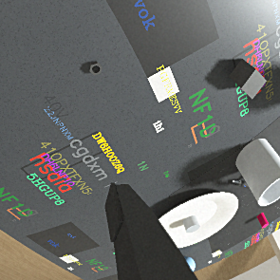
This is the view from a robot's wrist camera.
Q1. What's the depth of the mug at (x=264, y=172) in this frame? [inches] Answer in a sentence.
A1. In this image, the depth of the mug at (x=264, y=172) is roughly 15.9 inches.

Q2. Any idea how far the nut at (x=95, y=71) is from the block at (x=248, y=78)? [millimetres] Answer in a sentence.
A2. The nut at (x=95, y=71) and the block at (x=248, y=78) are 192 millimetres apart.

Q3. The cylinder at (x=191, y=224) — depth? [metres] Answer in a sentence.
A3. Relative to the camera, the cylinder at (x=191, y=224) sits at a depth of 0.526 metres.

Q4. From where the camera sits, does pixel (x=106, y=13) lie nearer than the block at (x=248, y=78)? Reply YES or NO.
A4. YES

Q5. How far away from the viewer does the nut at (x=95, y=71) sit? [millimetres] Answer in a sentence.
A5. From the lens, the nut at (x=95, y=71) is about 280 millimetres away.

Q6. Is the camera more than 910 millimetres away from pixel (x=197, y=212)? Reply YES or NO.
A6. NO

